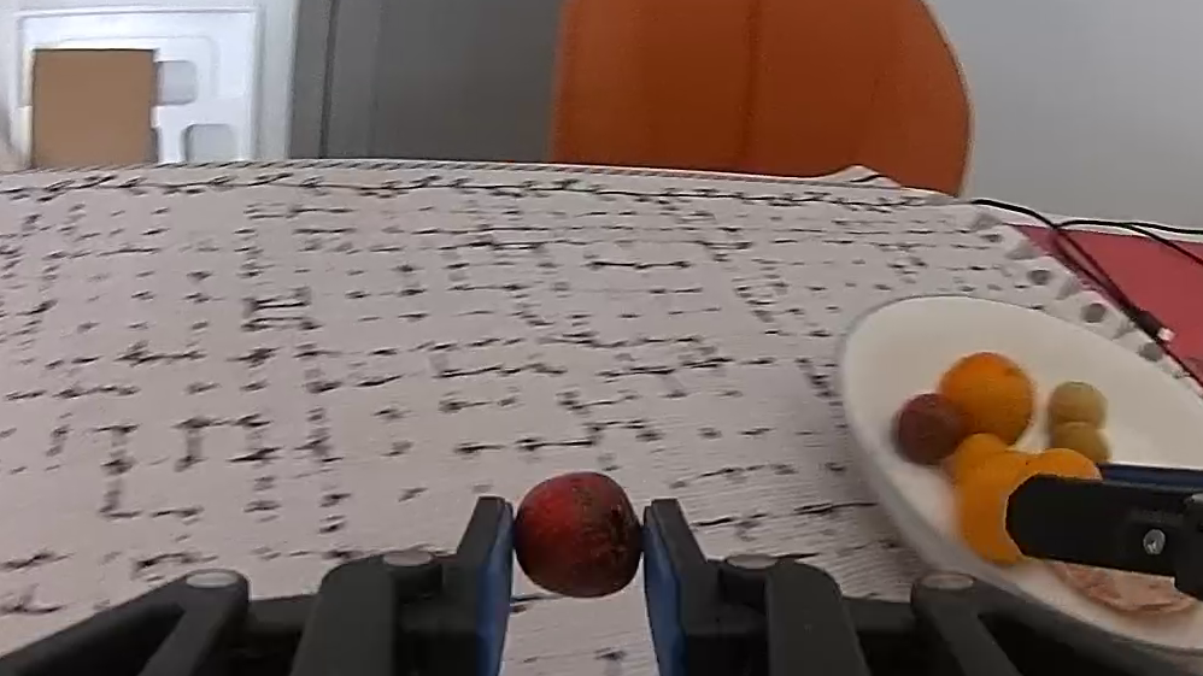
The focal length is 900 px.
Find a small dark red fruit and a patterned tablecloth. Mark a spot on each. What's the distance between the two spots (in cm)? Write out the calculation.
Small dark red fruit: at (579, 550), depth ≈ 14.1 cm
Patterned tablecloth: at (304, 347), depth ≈ 31.8 cm
Offset across the image ≈ 10.5 cm
Depth offset = 31.8 - 14.1 = 17.7 cm
Total distance = √(offset across the image² + depth offset²) = √(10.5² + 17.7²) = 20.6 cm
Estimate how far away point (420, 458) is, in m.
0.274
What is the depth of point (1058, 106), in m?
1.060
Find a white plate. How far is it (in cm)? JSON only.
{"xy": [881, 347], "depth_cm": 33.1}
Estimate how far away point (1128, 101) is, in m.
0.951
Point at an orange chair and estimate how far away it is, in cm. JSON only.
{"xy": [761, 34], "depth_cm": 83.1}
